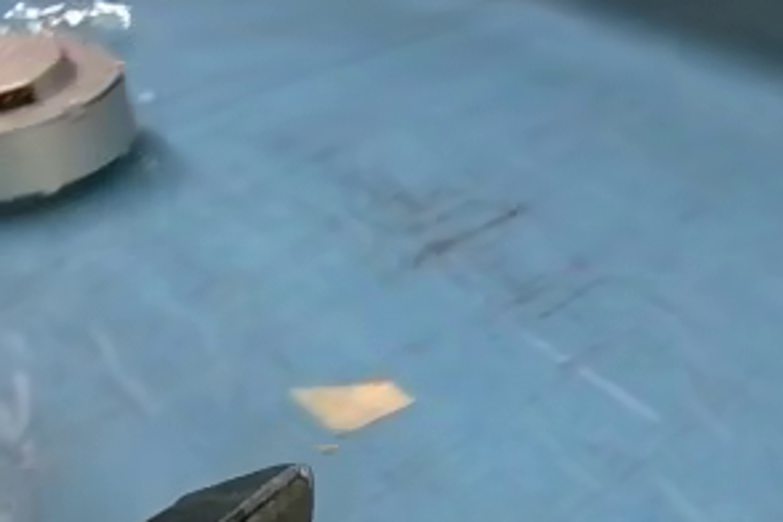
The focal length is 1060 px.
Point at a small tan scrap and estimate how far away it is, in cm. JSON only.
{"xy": [352, 406], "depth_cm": 30.4}
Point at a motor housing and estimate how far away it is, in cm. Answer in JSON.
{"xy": [1, 121], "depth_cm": 38.8}
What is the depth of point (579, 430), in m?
0.293
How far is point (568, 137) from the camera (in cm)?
44.3
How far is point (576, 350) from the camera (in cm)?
32.4
